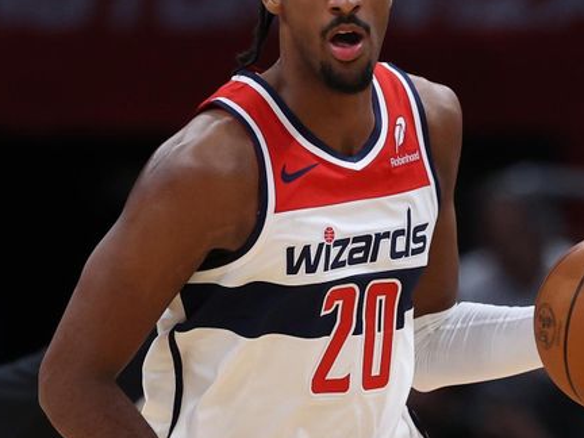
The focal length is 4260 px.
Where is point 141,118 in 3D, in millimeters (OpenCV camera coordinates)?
(-888, -593, 25090)

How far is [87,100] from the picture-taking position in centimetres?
2520

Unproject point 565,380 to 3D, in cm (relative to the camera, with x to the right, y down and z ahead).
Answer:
(58, 34, 900)

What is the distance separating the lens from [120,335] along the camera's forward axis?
8274mm

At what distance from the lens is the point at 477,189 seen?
2553 cm

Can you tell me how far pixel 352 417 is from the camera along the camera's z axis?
882cm

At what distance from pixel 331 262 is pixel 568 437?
36.9ft

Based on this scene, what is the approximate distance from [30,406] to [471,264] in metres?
11.3

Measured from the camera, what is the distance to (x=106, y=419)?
8275mm

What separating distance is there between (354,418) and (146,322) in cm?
68

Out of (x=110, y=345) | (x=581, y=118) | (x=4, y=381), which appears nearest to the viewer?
(x=110, y=345)

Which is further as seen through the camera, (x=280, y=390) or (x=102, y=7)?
(x=102, y=7)

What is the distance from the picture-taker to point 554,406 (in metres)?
20.0

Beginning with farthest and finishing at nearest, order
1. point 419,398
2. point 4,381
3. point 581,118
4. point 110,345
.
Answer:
point 581,118 → point 419,398 → point 4,381 → point 110,345

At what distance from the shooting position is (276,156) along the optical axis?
8649mm

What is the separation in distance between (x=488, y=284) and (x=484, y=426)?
192cm

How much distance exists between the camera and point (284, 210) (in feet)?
28.1

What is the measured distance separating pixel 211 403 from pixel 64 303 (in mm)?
20221

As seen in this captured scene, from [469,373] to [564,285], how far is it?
63 cm

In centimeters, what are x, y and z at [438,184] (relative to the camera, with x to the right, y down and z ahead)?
(32, -8, 926)

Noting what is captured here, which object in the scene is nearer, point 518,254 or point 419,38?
point 518,254

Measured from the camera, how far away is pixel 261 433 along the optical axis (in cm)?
872

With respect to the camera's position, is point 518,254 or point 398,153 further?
point 518,254
